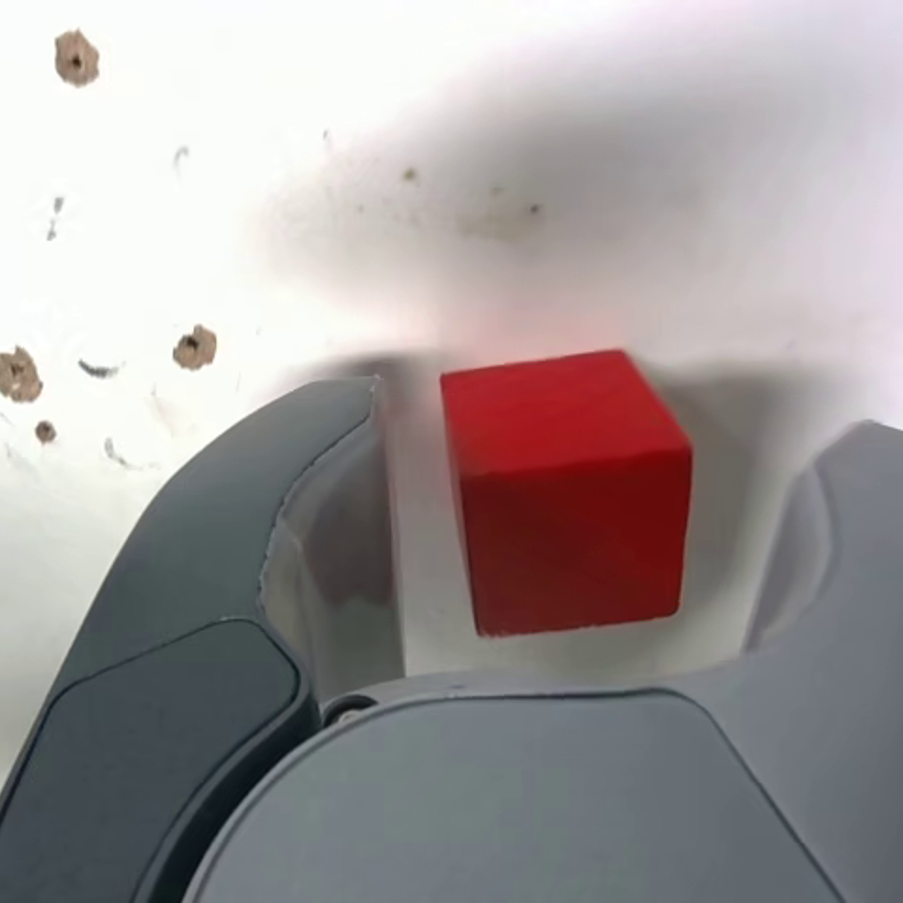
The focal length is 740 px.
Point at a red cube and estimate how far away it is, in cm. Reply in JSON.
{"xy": [570, 493], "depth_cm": 12.5}
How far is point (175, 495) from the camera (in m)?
0.094
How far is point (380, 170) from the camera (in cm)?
13.4
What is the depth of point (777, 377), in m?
0.158
